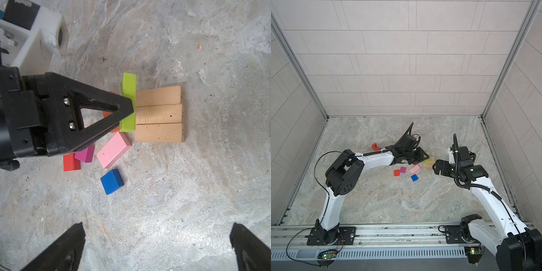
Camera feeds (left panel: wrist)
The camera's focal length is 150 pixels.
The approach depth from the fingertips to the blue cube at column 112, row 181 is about 13.8 cm.
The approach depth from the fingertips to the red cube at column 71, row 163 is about 18.5 cm.
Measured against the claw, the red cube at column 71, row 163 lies left.
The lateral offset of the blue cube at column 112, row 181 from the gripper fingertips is 7.1 cm left.
